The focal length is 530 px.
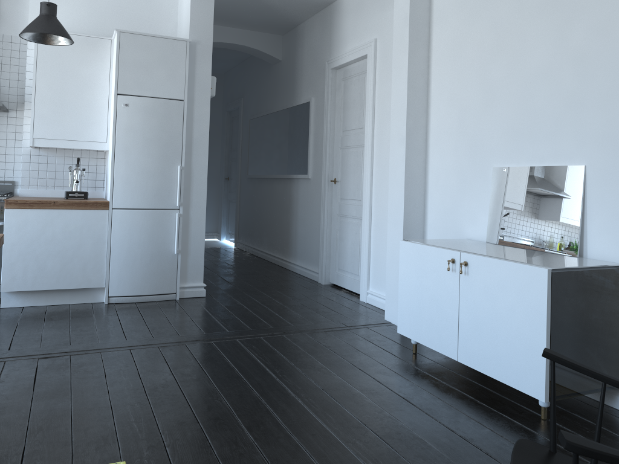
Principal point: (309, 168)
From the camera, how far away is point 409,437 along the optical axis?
91.0 inches

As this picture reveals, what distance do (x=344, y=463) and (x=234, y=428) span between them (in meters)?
0.54

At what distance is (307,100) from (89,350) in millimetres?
3851

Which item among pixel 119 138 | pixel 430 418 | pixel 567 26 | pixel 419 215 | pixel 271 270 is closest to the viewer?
pixel 430 418

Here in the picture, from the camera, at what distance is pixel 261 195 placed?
779 cm

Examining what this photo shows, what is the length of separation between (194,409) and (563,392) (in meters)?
7.49

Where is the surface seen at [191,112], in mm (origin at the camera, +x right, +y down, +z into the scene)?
(-1094, -520, 4952)

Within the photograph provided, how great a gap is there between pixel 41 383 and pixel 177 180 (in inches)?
89.9

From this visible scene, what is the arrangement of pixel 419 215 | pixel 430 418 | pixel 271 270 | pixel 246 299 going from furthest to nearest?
pixel 271 270
pixel 246 299
pixel 419 215
pixel 430 418

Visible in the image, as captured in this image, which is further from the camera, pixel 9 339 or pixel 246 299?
pixel 246 299

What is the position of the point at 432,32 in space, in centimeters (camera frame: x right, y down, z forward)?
(98, -108, 424)

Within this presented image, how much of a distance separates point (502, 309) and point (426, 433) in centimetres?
73

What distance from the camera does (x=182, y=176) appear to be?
15.9 ft

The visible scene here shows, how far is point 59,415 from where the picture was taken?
2411mm

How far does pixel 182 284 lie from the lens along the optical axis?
4.90 meters

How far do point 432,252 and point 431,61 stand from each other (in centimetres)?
170

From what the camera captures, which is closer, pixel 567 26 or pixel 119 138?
pixel 567 26

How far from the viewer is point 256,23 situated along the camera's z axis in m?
6.75

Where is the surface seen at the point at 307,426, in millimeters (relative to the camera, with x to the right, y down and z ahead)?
(-7, 1156, 2387)

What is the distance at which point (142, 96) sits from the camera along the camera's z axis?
4736 millimetres

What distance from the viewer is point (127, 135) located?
15.2ft

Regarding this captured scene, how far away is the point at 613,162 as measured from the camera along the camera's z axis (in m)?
2.79

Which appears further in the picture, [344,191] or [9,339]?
[344,191]
